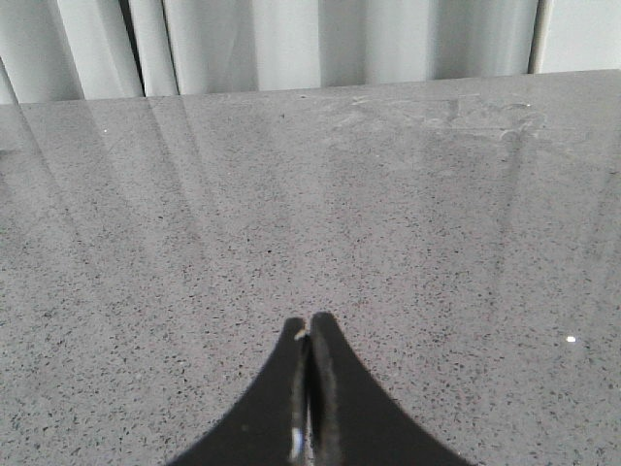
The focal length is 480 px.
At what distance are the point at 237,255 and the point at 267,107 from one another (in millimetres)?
344

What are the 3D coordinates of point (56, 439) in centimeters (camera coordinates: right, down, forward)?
(-13.7, 11.9, 26.4)

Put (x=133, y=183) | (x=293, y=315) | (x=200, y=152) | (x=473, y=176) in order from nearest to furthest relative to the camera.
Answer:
1. (x=293, y=315)
2. (x=473, y=176)
3. (x=133, y=183)
4. (x=200, y=152)

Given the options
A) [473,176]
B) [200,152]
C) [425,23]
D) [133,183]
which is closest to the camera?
[473,176]

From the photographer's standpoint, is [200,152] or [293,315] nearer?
[293,315]

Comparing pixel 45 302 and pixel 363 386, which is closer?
pixel 363 386

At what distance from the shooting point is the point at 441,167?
485mm

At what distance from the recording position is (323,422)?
0.263 feet

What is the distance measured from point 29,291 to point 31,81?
0.530 meters

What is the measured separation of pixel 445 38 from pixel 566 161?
0.304 meters

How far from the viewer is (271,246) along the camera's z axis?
15.66 inches

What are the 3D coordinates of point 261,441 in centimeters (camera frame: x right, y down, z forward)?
(-0.6, 3.0, 6.5)

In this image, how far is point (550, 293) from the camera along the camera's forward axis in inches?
12.76

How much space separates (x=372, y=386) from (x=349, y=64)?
0.696 meters

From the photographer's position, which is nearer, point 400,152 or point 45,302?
point 45,302

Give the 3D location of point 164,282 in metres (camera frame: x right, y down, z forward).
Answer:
(-0.110, 0.047, 0.369)

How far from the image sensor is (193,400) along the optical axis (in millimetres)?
277

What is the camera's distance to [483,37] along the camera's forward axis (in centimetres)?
68.6

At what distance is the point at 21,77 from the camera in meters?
0.760

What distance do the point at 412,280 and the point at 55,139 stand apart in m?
0.525

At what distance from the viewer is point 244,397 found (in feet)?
0.257

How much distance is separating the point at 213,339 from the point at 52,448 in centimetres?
10.4

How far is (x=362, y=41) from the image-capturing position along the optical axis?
2.307 feet
